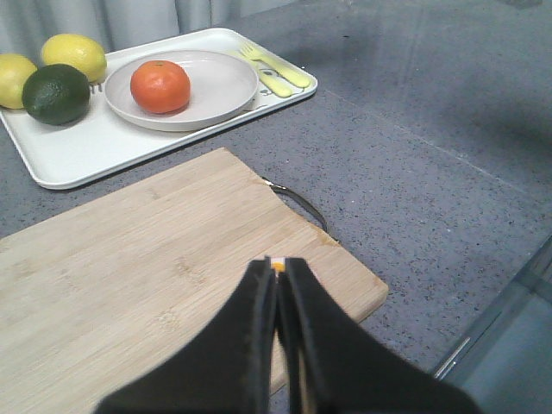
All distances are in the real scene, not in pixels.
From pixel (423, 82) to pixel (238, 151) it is 32cm.
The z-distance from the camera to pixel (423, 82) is 63cm.
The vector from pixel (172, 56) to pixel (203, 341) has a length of 61cm.
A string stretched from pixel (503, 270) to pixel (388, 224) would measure 10cm.
